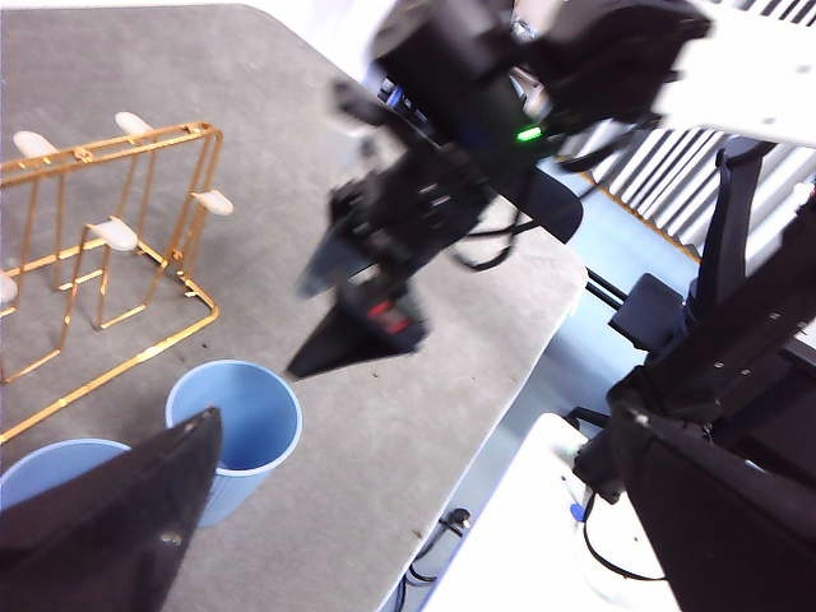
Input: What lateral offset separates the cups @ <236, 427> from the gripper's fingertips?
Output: 13 cm left
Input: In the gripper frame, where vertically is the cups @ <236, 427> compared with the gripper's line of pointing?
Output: 16 cm down
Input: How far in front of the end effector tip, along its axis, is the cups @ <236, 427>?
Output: 25 cm
